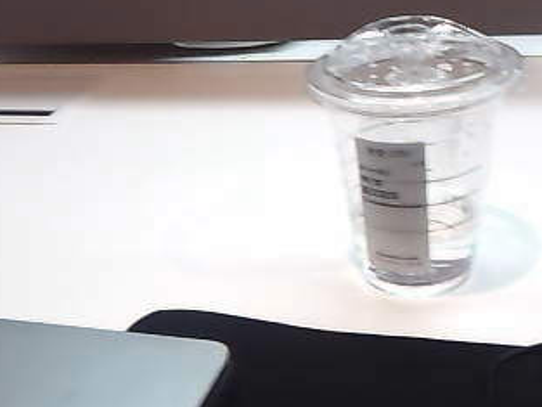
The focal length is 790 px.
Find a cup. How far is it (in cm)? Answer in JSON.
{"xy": [409, 90], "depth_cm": 32.6}
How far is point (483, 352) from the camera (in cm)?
33.7
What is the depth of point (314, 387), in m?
0.33
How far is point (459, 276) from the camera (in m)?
0.39
